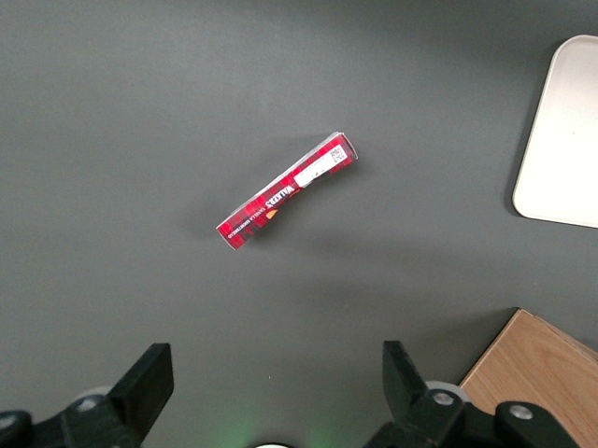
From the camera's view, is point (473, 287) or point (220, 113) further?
point (473, 287)

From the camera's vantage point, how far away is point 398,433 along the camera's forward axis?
0.083m

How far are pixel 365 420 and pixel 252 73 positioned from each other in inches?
25.22

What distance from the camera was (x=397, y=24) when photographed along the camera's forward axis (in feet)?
1.696

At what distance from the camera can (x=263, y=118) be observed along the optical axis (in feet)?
1.819

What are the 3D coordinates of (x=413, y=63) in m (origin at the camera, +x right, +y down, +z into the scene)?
(0.164, -0.242, 0.529)

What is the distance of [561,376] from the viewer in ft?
1.583

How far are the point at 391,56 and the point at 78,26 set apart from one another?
1.518 feet

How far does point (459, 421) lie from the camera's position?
9.5cm

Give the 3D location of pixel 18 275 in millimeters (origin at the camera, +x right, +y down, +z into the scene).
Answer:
(-495, 82, 629)

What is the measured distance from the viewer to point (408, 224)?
23.11 inches

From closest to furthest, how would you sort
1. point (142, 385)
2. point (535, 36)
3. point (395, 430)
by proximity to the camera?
1. point (395, 430)
2. point (142, 385)
3. point (535, 36)

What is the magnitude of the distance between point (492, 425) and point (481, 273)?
563 mm

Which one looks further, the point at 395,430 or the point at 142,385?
the point at 142,385

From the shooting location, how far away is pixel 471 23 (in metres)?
0.514

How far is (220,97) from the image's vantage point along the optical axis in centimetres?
54.8

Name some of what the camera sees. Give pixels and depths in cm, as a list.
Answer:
- cream tray [561, 140]: 54.6 cm

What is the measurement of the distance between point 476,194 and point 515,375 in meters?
0.284
